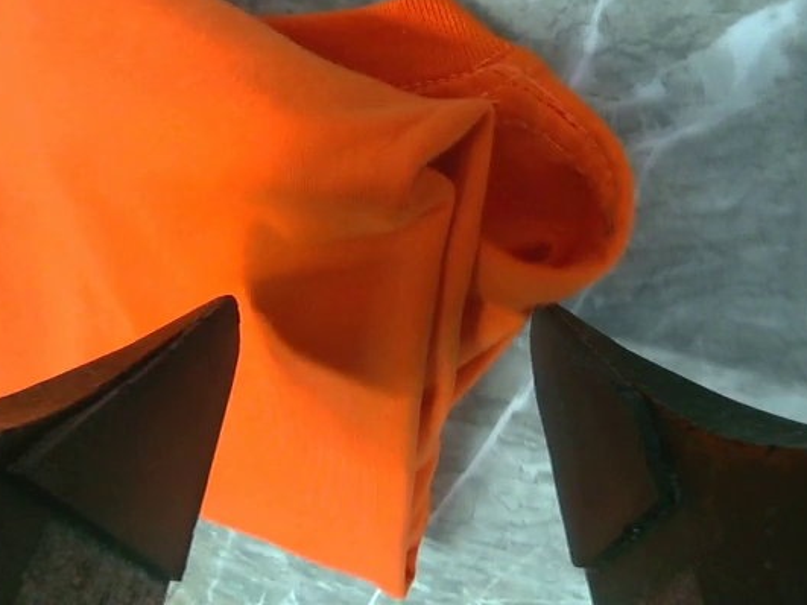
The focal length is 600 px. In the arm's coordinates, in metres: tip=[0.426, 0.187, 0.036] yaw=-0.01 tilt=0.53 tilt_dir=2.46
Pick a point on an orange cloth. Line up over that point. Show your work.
Orange cloth: at (128, 155)
Where the gripper would land: (381, 311)
Error right in the image ~ -0.061 m
Error up in the image ~ 0.036 m
Image right, in the arm's axes = (cos(yaw), sin(yaw)) = (cos(-0.01), sin(-0.01)) = (1.000, -0.010)
Image up, in the arm's axes = (-sin(yaw), cos(yaw)) = (0.010, 1.000)
Move = error right * image right + error up * image up = -0.061 * (1.000, -0.010) + 0.036 * (0.010, 1.000) = (-0.061, 0.037) m
Goal = tip + move = (0.426, 0.187) + (-0.061, 0.037) = (0.365, 0.224) m
Distance to move = sqrt((-0.061)**2 + 0.037**2) = 0.071 m
Already lined up (within 0.02 m)? 0.071 >= 0.02, so no
